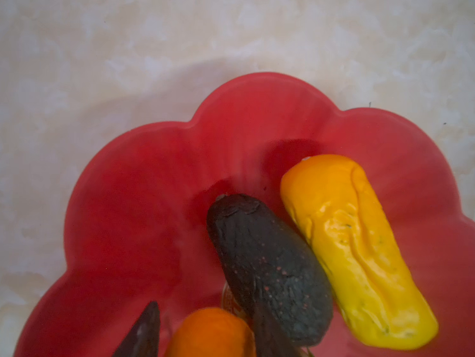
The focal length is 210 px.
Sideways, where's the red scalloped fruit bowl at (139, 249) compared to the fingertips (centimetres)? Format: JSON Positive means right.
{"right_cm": -3.7}
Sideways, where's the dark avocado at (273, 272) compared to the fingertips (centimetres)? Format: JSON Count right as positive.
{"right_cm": 3.5}
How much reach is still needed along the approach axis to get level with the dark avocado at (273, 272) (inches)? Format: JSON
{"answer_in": 0.7}
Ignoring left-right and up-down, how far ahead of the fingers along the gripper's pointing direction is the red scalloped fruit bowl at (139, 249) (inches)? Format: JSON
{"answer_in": 1.4}
